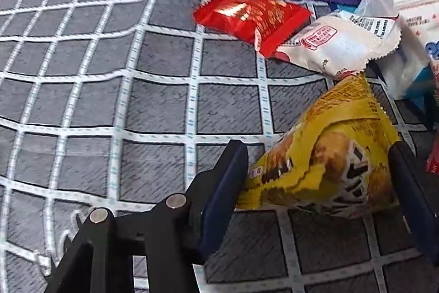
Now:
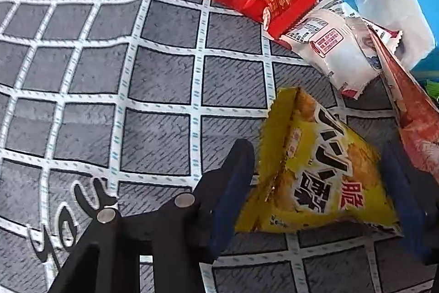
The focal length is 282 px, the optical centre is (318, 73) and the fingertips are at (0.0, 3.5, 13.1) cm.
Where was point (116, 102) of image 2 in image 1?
[113, 134]
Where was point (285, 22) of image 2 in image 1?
[277, 41]
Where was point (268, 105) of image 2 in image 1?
[263, 130]
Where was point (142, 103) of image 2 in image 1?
[138, 135]
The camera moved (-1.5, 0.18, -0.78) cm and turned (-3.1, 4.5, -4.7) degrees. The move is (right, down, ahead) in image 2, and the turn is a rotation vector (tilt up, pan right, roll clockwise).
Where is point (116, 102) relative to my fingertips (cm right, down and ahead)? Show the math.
Same point in image 1: (113, 134)
Lens distortion: too large to triangulate
Depth by eye ≈ 11.8 cm
Right of the camera ≈ -10.4 cm
Down from the camera ≈ 1.5 cm
Offset = (right, down, depth) − fingertips = (-10.4, 1.5, 11.8) − (0.0, 3.5, 13.1) = (-10.4, -2.0, -1.3) cm
Between the fingers? no
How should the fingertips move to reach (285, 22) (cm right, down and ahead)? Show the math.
Same point in image 1: (277, 41)
Lens distortion: small
Corrected for the turn = (277, 41) rotated by (3.1, -4.5, 4.7) degrees = (257, 21)
Parallax in x = 257 − 285 = -28 px
Pixels from centre = 257 − 318 = -61 px
Depth = (focal length × move right − pixels from centre × move ahead) / parallax = (282 × (-1.5) − (-61) × (-0.78)) / (-28) = (-423 − 47.58) / (-28) = -470.58 / (-28) = 16.8 cm
Right of the camera = (x − centre x) × depth / focal length = (285 − 318) × 16.8 / 282 = -2.0 cm
Down from the camera = (y − centre y) × depth / focal length = (22 − 73) × 16.8 / 282 = -3.0 cm
Offset = (right, down, depth) − fingertips = (-2.0, -3.0, 16.8) − (0.0, 3.5, 13.1) = (-2.0, -6.5, 3.7) cm
Between the fingers? no
